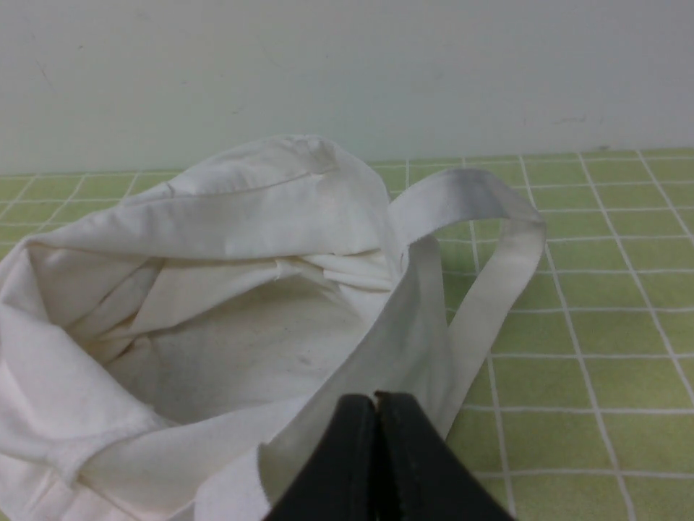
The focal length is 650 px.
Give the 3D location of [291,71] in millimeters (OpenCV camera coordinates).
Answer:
(-46, -157, 545)

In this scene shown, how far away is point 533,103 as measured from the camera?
55.8 cm

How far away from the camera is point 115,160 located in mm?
603

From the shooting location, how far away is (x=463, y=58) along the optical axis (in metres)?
0.535

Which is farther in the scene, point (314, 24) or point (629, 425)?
point (314, 24)

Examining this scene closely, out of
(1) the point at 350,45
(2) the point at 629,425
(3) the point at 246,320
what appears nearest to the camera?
(2) the point at 629,425

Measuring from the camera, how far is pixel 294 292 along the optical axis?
402 millimetres

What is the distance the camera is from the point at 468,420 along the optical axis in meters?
0.331

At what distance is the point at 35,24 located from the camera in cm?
52.7

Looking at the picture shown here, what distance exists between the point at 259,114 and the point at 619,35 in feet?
0.981

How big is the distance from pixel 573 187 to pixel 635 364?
206 millimetres

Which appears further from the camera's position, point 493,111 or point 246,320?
point 493,111

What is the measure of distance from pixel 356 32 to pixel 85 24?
216mm

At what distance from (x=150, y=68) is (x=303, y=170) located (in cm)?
24.0

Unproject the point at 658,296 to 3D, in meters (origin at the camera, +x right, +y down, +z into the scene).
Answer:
(0.195, 0.023, 0.414)

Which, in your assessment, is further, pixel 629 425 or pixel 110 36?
pixel 110 36

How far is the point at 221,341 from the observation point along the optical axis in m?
0.380

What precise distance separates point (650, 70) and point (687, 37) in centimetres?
3.4

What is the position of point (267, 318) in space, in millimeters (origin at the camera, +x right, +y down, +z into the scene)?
(-48, 35, 391)

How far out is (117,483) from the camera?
0.787ft

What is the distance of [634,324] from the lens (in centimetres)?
39.1

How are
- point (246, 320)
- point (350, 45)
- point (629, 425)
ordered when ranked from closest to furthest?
point (629, 425), point (246, 320), point (350, 45)

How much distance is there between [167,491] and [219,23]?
39.2 centimetres
